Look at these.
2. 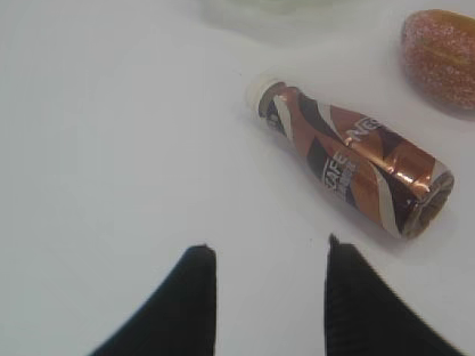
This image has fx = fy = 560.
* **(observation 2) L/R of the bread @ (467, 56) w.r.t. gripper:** Right.
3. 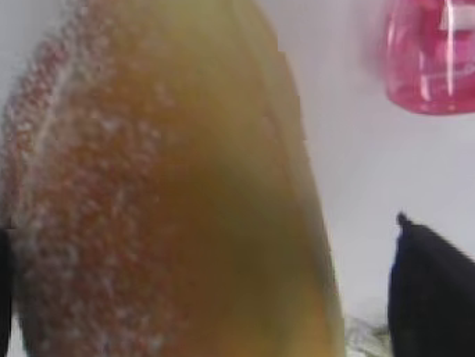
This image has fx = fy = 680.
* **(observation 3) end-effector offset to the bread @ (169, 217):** Left by 1cm / up by 2cm / back by 1cm.
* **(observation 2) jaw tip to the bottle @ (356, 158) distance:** 25cm.
